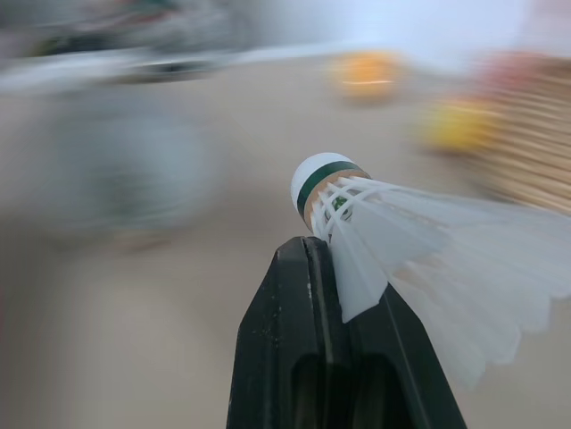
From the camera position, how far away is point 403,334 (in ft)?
0.20

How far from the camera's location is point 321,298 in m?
0.07

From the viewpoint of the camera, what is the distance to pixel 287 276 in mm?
68

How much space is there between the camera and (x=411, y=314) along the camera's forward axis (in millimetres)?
64

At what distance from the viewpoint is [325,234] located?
0.09 m

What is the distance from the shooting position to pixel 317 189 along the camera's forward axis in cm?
10.3

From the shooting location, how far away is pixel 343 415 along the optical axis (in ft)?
0.20

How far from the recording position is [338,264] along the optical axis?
0.241 ft

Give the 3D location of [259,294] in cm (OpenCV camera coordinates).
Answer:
(-0.6, 1.5, 6.9)

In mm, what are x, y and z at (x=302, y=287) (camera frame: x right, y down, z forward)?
(3, 13, 66)

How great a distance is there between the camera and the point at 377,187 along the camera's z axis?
0.10 metres
